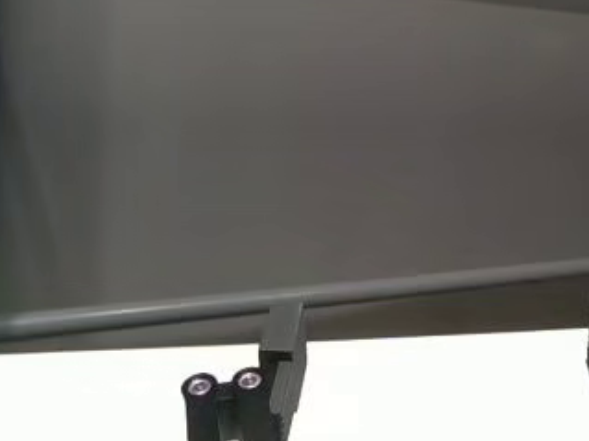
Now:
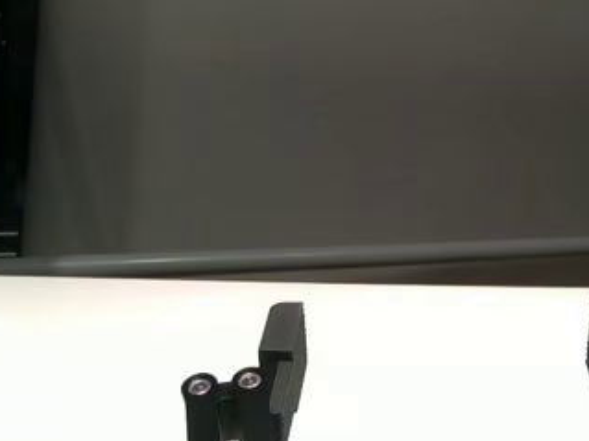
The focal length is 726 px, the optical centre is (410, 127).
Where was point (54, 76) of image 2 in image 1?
[9, 123]
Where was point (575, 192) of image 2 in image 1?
[552, 214]
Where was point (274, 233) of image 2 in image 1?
[246, 272]
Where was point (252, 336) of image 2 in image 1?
hidden
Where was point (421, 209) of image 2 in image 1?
[397, 239]
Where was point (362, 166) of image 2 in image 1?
[335, 199]
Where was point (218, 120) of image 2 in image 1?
[183, 160]
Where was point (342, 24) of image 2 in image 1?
[307, 57]
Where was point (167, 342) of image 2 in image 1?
[121, 419]
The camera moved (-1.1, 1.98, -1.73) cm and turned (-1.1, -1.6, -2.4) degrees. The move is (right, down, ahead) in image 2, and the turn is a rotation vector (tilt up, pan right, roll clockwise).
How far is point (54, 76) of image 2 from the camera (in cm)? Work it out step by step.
Same point in image 1: (9, 123)
Lens distortion: small
Corrected for the turn = (9, 123) rotated by (1.1, 1.6, 2.4) degrees = (36, 93)
Disparity in x = 36 − 54 = -18 px
Pixels from centre = 36 − 410 = -374 px
Depth = (focal length × move right − pixels from centre × move ahead) / disparity = (726 × (-1.1) − (-374) × (-1.73)) / (-18) = (-798.6 − 647.02) / (-18) = -1445.62 / (-18) = 80.3 cm
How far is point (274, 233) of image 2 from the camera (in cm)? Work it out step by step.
Same point in image 1: (246, 272)
Lens distortion: small
Corrected for the turn = (246, 272) rotated by (1.1, 1.6, 2.4) degrees = (262, 250)
Disparity in y = 250 − 233 = 17 px
Pixels from centre = 250 − 127 = 123 px
Depth = (focal length × move down − pixels from centre × move ahead) / disparity = (726 × 1.98 − 123 × (-1.73)) / 17 = (1437.48 − (-212.79)) / 17 = 1650.27 / 17 = 97.1 cm
